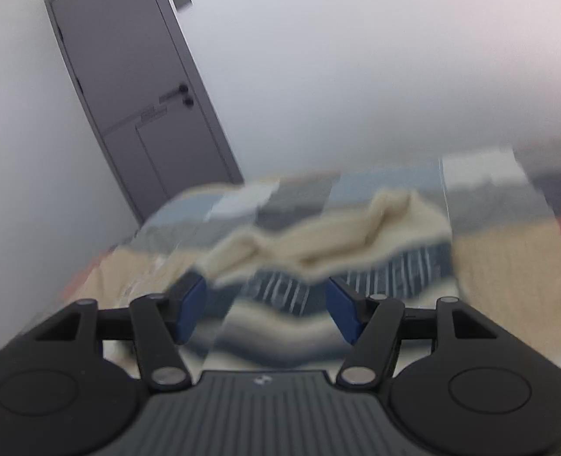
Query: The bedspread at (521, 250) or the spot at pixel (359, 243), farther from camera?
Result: the spot at pixel (359, 243)
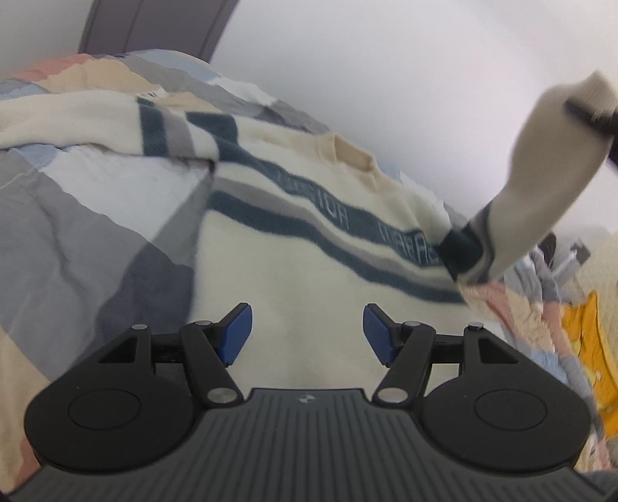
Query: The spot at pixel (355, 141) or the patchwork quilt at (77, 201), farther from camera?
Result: the spot at pixel (355, 141)
